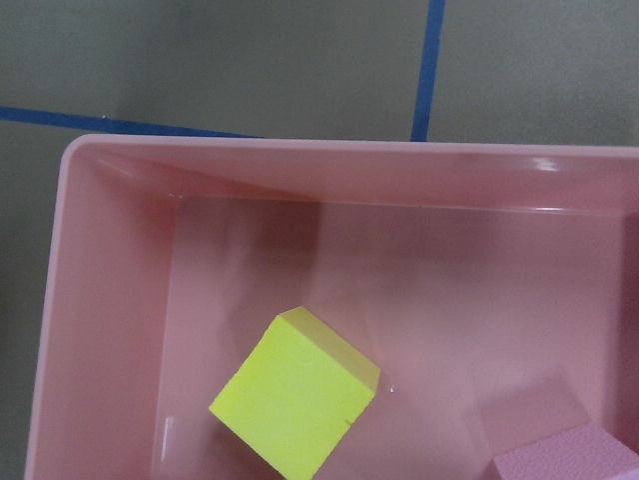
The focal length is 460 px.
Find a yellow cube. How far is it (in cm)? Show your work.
Location: (295, 405)
Edge pixels: (248, 357), (345, 432)
Size in pixels = sqrt((345 - 248)^2 + (432 - 357)^2) = 123 px
Actual size: about 5.9 cm
Depth = focal length * actual size / size in pixels = 460 * 5.9 / 123 = 22.1 cm
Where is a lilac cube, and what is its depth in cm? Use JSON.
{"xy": [564, 455], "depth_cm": 23.6}
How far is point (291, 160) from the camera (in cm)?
20.9
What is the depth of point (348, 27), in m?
0.30
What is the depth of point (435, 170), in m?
0.21
